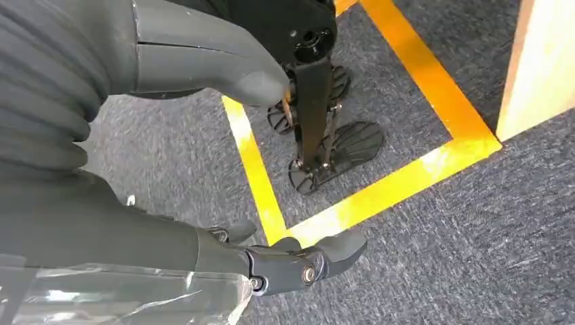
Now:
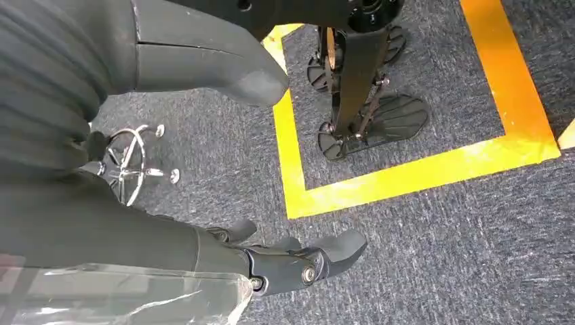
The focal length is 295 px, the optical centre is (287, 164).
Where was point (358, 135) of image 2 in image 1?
[325, 165]
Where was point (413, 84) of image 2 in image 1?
[365, 112]
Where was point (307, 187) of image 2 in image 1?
[288, 226]
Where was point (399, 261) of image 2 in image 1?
[391, 279]
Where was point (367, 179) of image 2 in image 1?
[342, 206]
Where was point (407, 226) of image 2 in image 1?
[391, 242]
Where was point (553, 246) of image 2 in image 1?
[522, 228]
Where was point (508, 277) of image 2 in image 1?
[493, 268]
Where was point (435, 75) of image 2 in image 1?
[381, 101]
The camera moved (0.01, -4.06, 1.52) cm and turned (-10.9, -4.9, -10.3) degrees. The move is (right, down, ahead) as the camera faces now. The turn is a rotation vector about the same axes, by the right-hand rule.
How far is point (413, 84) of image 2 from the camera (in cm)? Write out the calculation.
Same point in image 1: (365, 112)
Lens distortion: small
Corrected for the turn = (365, 112) rotated by (10.9, 4.9, 10.3) degrees = (411, 68)
Shift in y = 68 − 84 = -16 px
Pixels from centre = 68 − 164 = -96 px
Depth = (focal length × move down − pixels from centre × move ahead) / shift = (295 × (-4.06) − (-96) × 1.52) / (-16) = (-1197.7 − (-145.92)) / (-16) = -1051.78 / (-16) = 65.7 cm
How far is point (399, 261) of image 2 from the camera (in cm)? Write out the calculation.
Same point in image 1: (391, 279)
Lens distortion: small
Corrected for the turn = (391, 279) rotated by (10.9, 4.9, 10.3) degrees = (396, 239)
Shift in y = 239 − 261 = -22 px
Pixels from centre = 239 − 164 = 75 px
Depth = (focal length × move down − pixels from centre × move ahead) / shift = (295 × (-4.06) − 75 × 1.52) / (-22) = (-1197.7 − 114) / (-22) = -1311.7 / (-22) = 59.6 cm
